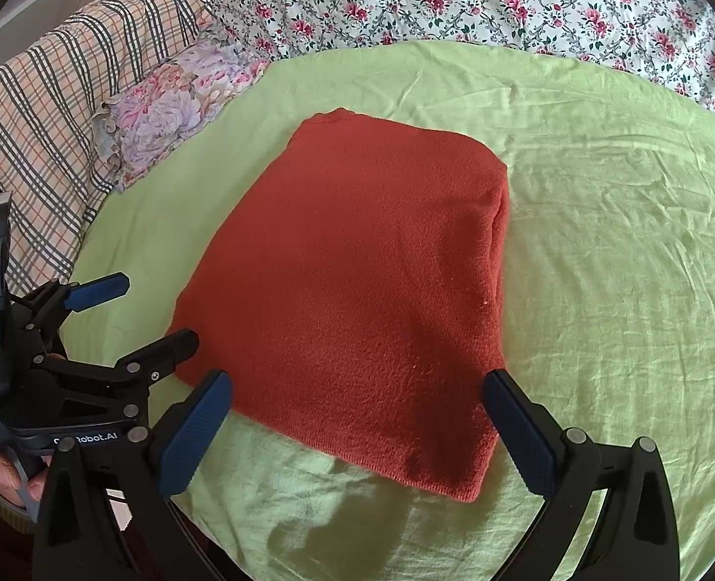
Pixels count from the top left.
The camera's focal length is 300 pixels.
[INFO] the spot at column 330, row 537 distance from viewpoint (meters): 0.134
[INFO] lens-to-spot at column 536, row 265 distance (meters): 0.193
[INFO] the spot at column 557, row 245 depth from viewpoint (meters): 0.196
